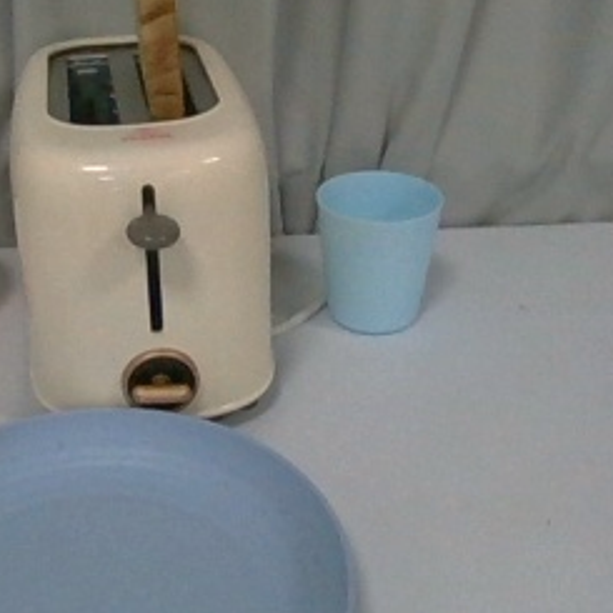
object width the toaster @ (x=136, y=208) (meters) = 0.125
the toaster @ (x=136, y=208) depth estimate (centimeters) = 46.7
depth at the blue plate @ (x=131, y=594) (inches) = 17.2
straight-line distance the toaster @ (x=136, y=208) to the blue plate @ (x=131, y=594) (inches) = 6.9
